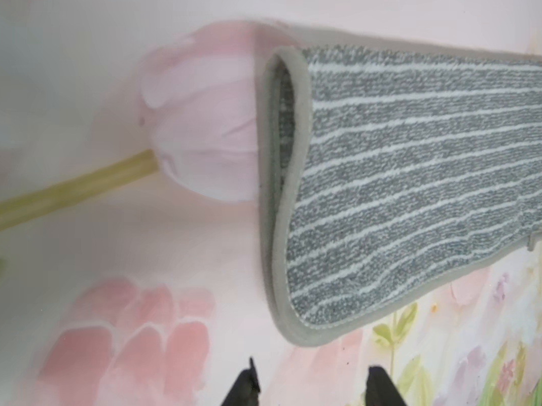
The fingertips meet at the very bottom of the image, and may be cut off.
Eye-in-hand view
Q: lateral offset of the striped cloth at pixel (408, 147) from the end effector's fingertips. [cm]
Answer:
4.9 to the right
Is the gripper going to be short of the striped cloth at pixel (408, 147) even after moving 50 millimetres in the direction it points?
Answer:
yes
